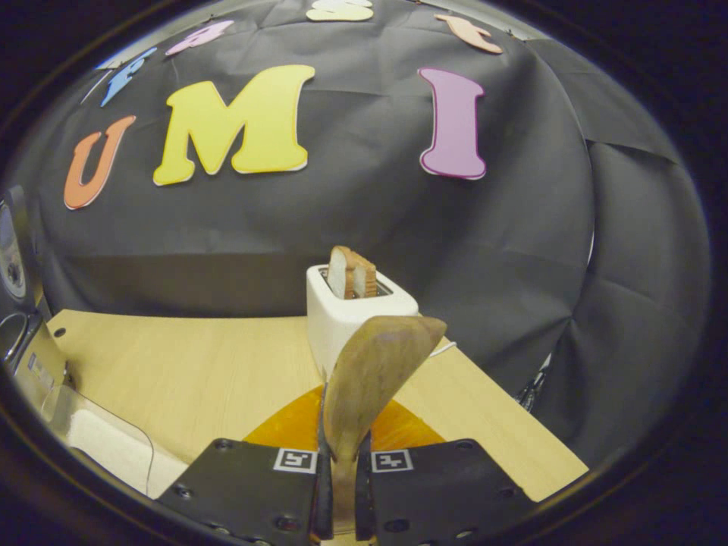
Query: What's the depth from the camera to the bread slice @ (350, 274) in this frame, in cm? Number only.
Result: 35.0
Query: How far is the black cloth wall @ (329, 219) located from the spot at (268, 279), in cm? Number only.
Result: 18.1
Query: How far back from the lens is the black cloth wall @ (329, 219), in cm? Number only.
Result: 44.2
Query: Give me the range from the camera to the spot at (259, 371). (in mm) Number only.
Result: 339
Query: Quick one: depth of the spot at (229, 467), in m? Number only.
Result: 0.048
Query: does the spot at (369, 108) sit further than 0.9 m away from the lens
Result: No.
